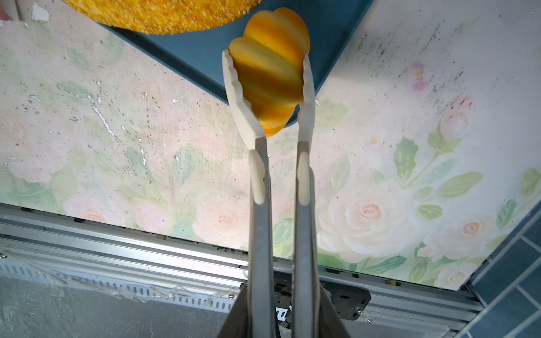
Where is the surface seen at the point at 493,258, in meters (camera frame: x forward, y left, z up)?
(0.335, -0.407, -0.152)

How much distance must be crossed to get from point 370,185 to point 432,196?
0.086 meters

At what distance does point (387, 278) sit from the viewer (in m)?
0.314

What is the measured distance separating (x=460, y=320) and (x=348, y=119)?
44.4cm

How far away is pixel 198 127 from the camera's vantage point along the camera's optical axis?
23.4cm

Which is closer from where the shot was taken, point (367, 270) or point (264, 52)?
point (264, 52)

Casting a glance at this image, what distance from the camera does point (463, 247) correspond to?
282 millimetres

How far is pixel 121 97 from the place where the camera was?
225 mm

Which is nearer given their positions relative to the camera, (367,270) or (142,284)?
(367,270)

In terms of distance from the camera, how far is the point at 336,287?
0.313 metres

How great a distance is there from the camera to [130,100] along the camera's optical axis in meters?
0.226

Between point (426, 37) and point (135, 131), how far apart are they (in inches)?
12.42

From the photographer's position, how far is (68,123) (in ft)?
0.786

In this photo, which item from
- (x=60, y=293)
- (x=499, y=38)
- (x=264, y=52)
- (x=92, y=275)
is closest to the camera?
(x=264, y=52)

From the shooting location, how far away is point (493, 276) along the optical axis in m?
0.328

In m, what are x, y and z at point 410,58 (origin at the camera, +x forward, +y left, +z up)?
(0.196, -0.138, 0.101)

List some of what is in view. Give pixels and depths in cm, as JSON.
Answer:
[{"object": "small striped roll", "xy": [272, 72], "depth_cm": 13.0}]

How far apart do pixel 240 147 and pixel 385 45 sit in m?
0.175
